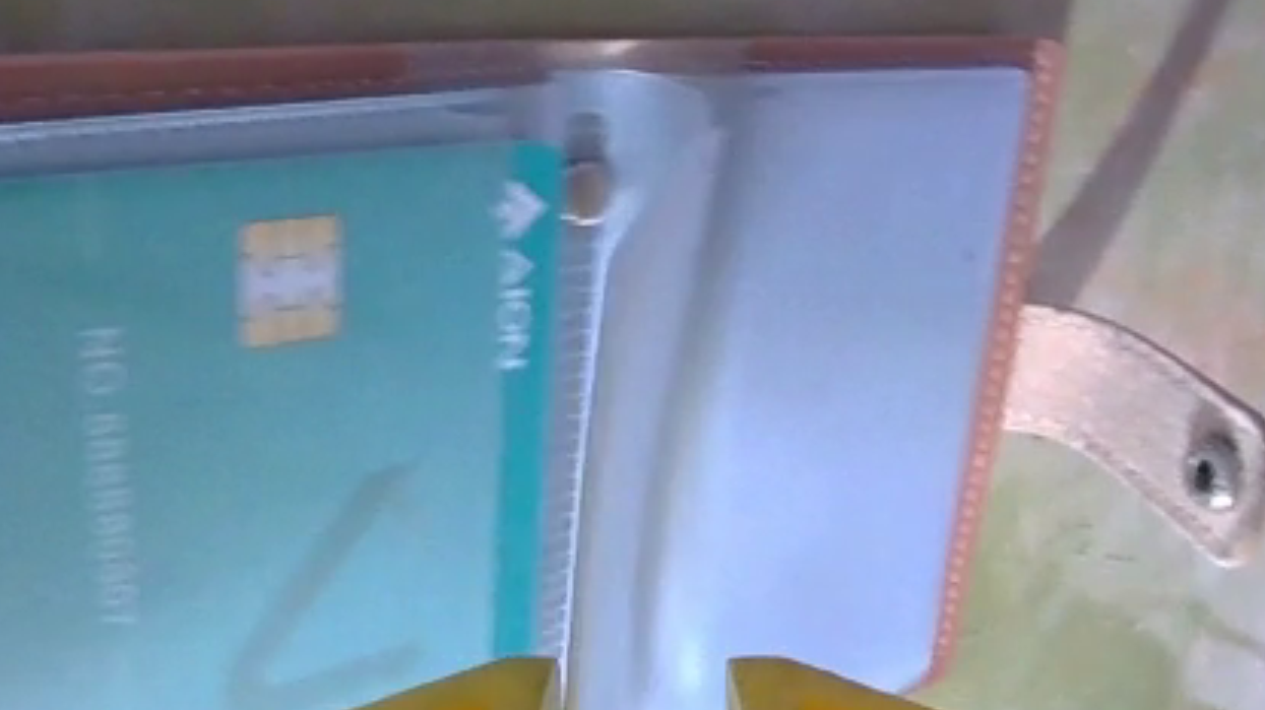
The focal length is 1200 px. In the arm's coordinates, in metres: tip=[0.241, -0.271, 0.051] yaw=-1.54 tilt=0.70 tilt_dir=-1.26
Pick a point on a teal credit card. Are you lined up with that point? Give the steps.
Teal credit card: at (172, 422)
Going straight down, the gripper lands at: (464, 503)
Offset right in the image ≈ -0.026 m
Offset up in the image ≈ 0.017 m
Image right, in the arm's axes = (cos(yaw), sin(yaw)) = (cos(-1.54), sin(-1.54)) = (0.031, -1.000)
Image up, in the arm's axes = (-sin(yaw), cos(yaw)) = (1.000, 0.031)
Move = offset right × image right + offset up × image up = -0.026 × (0.031, -1.000) + 0.017 × (1.000, 0.031) = (0.016, 0.027) m
Goal = tip + move = (0.241, -0.271) + (0.016, 0.027) = (0.257, -0.244) m
Length of the move = √(0.016² + 0.027²) = 0.031 m
Lined up (within 0.02 m)? 0.031 ≥ 0.02, so no
